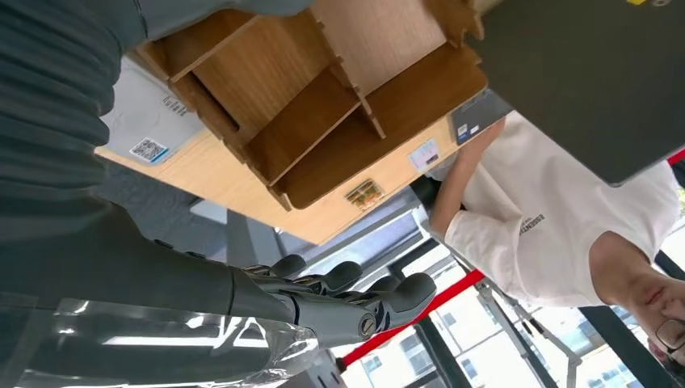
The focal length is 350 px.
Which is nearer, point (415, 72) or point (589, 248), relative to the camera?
point (415, 72)

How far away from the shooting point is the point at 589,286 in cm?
73.0

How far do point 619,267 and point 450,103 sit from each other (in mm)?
694

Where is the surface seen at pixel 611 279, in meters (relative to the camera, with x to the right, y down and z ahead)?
(0.563, 0.168, 0.717)

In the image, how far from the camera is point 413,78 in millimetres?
299

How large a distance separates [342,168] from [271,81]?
0.299 feet

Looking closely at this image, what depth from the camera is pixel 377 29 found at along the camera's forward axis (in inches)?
10.89

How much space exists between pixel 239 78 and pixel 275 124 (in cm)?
4.7

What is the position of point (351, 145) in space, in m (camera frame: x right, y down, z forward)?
(0.009, -0.045, 0.298)

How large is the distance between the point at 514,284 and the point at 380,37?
716 mm

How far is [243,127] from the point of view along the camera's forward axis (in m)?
0.297

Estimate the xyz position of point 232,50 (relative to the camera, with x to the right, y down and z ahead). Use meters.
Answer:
(-0.080, -0.109, 0.255)

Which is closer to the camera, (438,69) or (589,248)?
(438,69)

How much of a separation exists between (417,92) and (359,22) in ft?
0.238

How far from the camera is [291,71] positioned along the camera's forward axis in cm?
28.0

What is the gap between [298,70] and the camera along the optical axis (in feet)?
0.926

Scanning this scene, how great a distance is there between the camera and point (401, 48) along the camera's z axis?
291mm

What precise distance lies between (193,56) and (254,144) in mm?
98

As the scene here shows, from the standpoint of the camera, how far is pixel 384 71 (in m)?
0.299

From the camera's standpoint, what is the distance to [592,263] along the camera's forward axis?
2.449 ft
